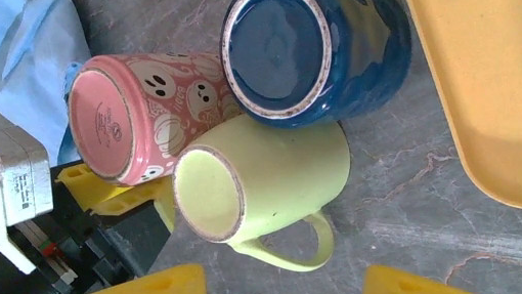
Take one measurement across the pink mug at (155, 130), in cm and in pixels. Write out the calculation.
Real size ≈ 7.9 cm
Edge pixels: (153, 55), (157, 178)
Size in pixels = √((157 - 153)² + (178 - 55)²) = 123 px
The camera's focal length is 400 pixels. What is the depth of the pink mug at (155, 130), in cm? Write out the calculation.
Distance = focal length · real size / size in pixels = 400 · 7.9 / 123 = 25.7 cm
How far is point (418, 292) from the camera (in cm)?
7.5
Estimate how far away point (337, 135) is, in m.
0.277
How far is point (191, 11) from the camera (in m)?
0.351
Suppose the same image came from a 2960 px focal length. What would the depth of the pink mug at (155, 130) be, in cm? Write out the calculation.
Distance = focal length · real size / size in pixels = 2960 · 7.9 / 123 = 190.1 cm
